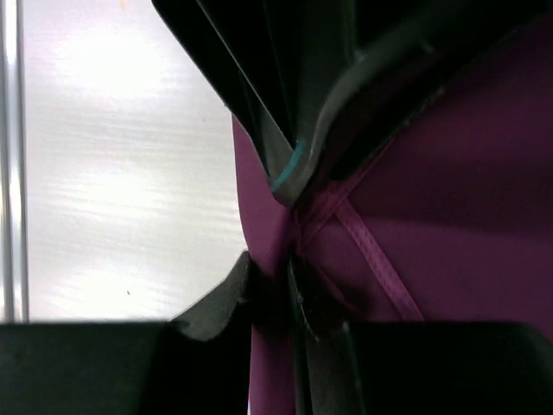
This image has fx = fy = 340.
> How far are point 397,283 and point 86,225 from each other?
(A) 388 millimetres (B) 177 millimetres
B
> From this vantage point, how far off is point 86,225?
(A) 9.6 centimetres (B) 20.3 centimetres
B
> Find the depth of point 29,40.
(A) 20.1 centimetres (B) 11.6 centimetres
A
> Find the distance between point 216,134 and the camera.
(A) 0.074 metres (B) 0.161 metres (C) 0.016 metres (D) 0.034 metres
B
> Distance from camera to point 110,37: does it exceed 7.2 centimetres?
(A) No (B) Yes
B
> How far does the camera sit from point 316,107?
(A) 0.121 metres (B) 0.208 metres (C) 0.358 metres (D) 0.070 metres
D
